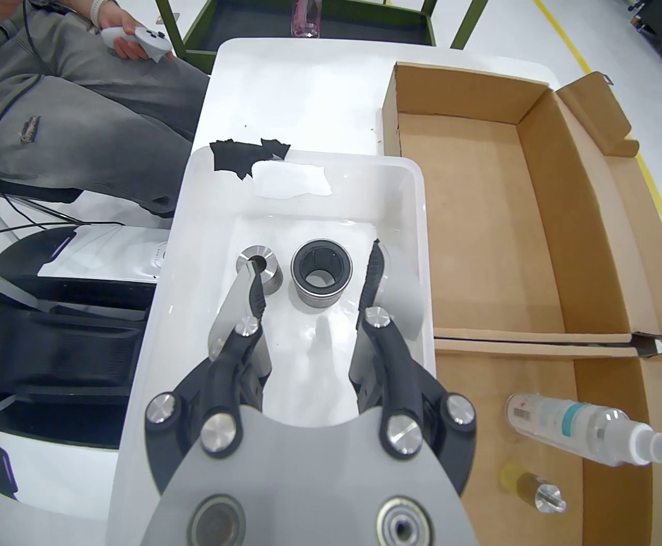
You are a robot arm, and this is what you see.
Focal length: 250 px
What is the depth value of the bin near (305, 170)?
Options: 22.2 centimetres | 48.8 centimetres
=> 22.2 centimetres
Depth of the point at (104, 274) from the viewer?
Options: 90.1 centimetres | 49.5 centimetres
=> 49.5 centimetres
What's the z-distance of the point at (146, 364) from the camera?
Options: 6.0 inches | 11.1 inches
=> 6.0 inches
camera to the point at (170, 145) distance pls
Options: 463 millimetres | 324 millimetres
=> 463 millimetres
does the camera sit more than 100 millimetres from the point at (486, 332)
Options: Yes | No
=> Yes
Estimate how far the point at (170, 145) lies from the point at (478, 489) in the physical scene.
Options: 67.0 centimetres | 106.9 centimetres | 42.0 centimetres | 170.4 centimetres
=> 67.0 centimetres
